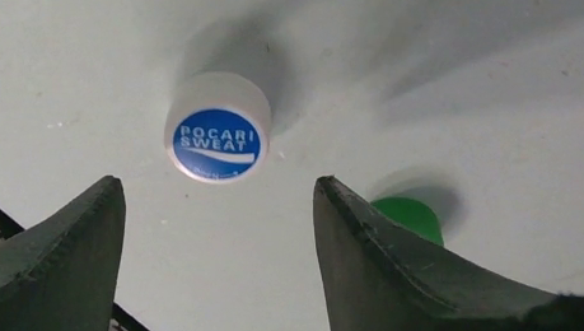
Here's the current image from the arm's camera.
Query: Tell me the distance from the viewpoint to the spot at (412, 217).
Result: The scene depth at the spot at (412, 217) is 0.182 metres.
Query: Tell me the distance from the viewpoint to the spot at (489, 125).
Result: The scene depth at the spot at (489, 125) is 0.168 metres.
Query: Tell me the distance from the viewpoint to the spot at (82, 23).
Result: The scene depth at the spot at (82, 23) is 0.140 metres.
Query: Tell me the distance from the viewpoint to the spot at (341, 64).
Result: The scene depth at the spot at (341, 64) is 0.152 metres.
